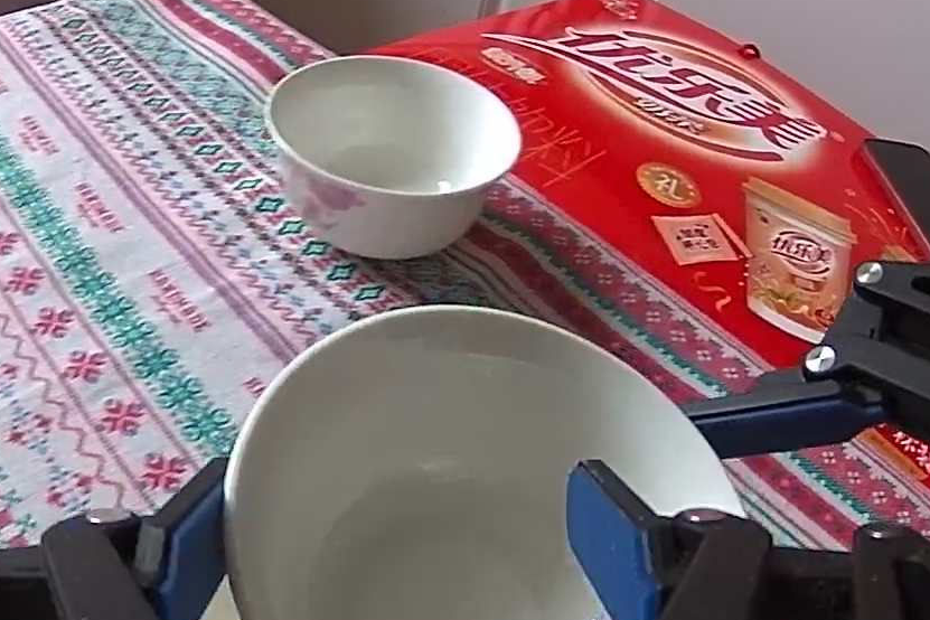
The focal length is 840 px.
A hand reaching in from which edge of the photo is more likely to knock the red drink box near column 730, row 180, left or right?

right

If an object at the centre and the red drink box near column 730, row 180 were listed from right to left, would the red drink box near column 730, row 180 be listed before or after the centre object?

before

